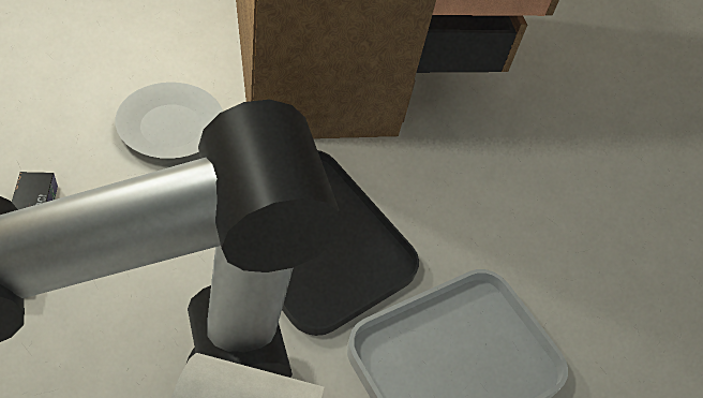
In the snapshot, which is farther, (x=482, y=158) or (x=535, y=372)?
(x=482, y=158)

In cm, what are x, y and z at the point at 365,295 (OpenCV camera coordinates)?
(2.2, 14.5, 103.9)

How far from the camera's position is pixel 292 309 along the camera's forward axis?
3.303 feet

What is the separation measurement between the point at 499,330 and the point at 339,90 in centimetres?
46.1

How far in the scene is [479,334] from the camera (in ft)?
3.364

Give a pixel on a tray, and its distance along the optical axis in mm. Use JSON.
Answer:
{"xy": [455, 362], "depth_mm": 992}

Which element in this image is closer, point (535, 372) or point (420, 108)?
point (535, 372)

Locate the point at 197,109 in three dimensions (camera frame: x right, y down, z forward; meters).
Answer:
(-0.274, -0.159, 1.221)

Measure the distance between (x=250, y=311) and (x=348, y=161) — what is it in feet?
1.772

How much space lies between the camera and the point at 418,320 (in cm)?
102.5

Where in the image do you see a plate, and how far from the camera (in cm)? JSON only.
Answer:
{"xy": [166, 119], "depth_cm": 120.0}

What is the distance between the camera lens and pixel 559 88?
4.617 ft

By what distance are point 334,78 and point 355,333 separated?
413 millimetres

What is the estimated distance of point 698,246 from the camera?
3.924 ft

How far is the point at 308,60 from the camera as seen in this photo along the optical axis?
108.0 cm

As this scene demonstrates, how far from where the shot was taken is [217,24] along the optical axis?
1.384m

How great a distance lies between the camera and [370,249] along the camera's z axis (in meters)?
1.092

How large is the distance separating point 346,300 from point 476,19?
1.953 feet
